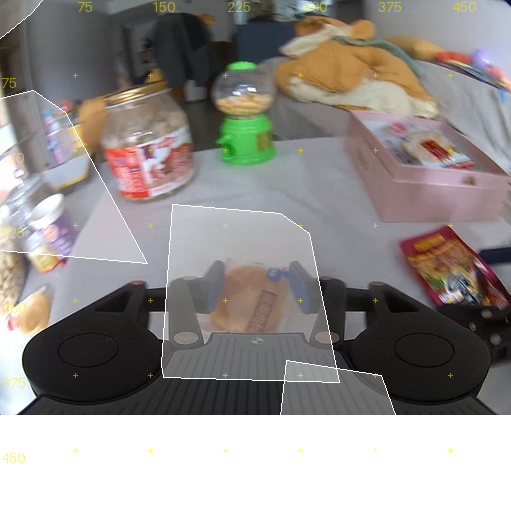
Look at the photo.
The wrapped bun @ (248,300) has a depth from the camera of 118 millimeters.
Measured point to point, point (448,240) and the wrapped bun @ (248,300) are 203 millimeters apart.
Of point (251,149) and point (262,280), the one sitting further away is point (251,149).
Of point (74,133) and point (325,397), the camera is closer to point (325,397).
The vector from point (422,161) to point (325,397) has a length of 276 millimeters.
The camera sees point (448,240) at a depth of 178 millimeters.
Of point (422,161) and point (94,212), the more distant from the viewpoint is point (94,212).
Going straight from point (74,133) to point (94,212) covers 2905 millimeters.
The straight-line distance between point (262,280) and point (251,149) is 241 millimeters.
